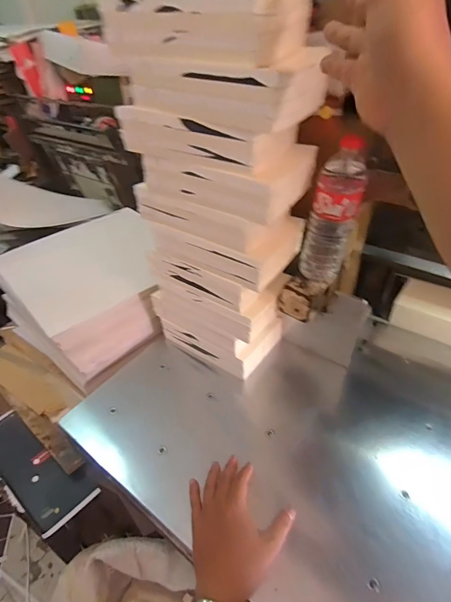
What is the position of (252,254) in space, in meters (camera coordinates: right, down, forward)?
(0.038, -0.068, 0.516)

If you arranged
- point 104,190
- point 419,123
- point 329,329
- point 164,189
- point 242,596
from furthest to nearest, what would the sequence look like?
point 104,190, point 329,329, point 164,189, point 242,596, point 419,123

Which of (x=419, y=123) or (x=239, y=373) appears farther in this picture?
(x=239, y=373)

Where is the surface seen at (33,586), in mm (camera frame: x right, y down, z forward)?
(-597, 887, 1008)

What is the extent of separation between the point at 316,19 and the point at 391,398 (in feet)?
2.486

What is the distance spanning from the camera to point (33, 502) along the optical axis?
24.11 inches

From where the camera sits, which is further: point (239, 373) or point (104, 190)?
point (104, 190)

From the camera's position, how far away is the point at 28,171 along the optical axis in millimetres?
1607

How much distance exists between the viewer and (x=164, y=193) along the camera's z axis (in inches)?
21.38

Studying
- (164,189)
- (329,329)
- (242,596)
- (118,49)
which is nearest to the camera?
(242,596)

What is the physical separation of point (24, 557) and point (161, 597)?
737 millimetres

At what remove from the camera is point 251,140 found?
0.426 meters

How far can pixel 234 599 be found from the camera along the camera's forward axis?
392 millimetres

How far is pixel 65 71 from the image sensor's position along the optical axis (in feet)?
4.419

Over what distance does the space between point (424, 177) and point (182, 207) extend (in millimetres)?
350

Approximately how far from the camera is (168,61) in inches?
16.57

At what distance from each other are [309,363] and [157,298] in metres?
0.354

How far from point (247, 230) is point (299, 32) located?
24.4cm

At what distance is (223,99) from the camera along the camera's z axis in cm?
41.6

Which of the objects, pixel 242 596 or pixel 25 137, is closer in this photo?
pixel 242 596

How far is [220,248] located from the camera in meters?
0.544

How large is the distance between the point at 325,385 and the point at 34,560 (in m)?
1.095

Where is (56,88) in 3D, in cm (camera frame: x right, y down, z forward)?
(-66.5, -83.2, 134.8)
